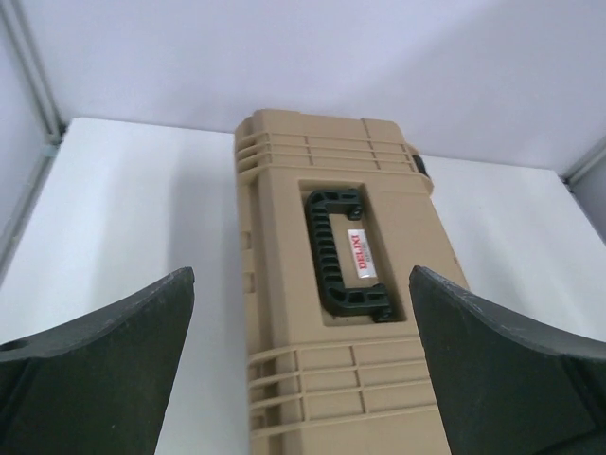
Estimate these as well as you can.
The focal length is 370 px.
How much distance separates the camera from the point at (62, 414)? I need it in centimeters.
7.0 cm
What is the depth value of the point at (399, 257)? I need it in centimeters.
37.6 cm
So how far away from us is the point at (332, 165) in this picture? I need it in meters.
0.427 m
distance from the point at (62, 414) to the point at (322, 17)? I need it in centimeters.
63.0 cm
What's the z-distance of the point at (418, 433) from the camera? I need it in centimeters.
30.3 cm
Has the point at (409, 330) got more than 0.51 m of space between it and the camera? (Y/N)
N
